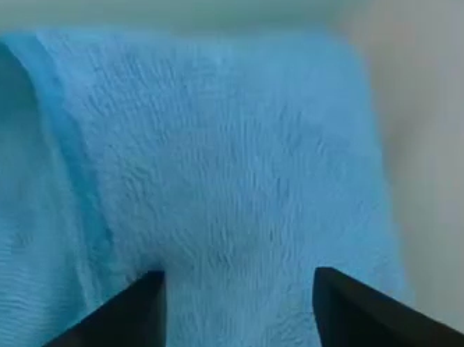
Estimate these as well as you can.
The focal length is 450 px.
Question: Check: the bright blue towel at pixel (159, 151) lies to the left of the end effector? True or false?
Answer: True.

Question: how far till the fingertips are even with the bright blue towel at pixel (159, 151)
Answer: About 1.1 cm.

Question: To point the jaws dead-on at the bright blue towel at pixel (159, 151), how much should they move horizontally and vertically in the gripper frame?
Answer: 1.9 cm left, then 3.1 cm up.

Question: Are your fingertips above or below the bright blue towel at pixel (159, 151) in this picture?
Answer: Below.

